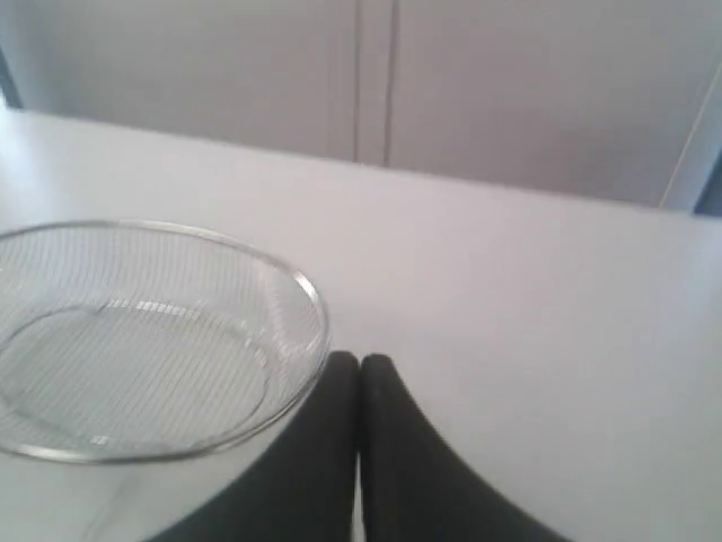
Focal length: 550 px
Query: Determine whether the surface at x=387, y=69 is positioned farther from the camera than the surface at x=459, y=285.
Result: Yes.
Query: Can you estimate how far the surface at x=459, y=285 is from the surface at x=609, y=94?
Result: 505 millimeters.
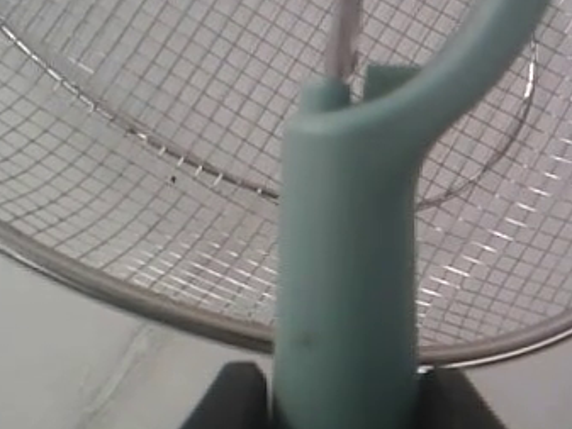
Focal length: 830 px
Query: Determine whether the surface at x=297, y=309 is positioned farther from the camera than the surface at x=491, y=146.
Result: No.
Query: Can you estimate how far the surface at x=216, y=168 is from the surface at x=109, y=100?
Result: 39 millimeters.
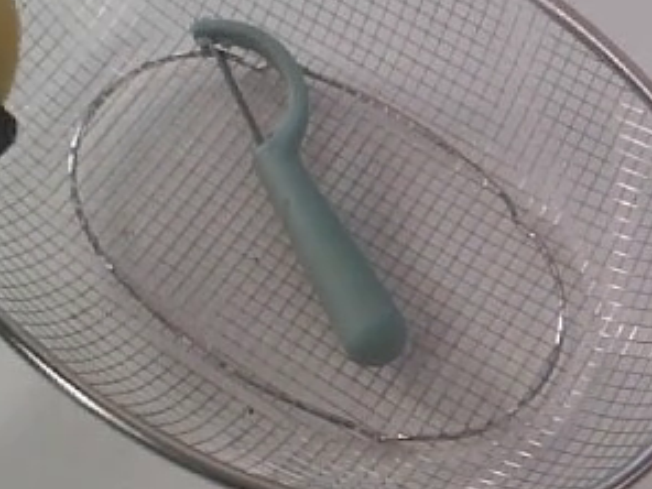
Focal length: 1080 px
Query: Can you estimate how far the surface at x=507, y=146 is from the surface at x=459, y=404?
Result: 107 millimeters.
